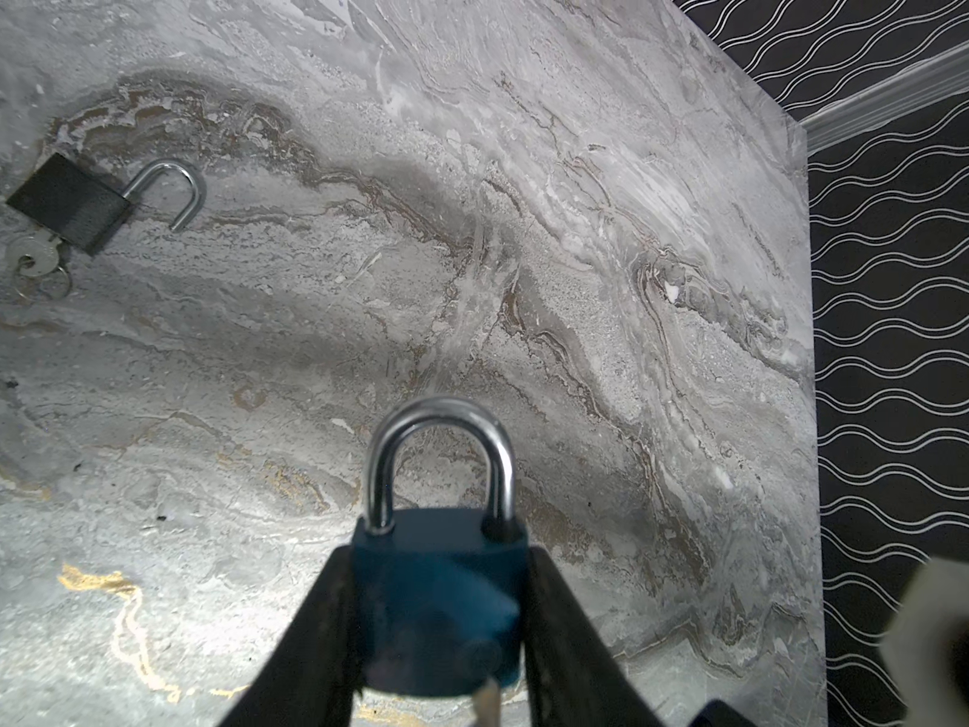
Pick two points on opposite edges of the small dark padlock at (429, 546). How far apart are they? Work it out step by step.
True size ~ 3.6 cm
Endpoints: (352, 546), (527, 546)
Apparent size = 527 - 352 = 175 px
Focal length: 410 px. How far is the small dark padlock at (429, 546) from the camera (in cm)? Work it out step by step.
Depth = focal length * true size / apparent size = 410 * 3.6 / 175 = 8.4 cm
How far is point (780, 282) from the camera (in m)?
0.496
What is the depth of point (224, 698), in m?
0.192
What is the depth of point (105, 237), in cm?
18.6
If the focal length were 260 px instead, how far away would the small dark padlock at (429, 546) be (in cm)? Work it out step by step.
Depth = focal length * true size / apparent size = 260 * 3.6 / 175 = 5.3 cm
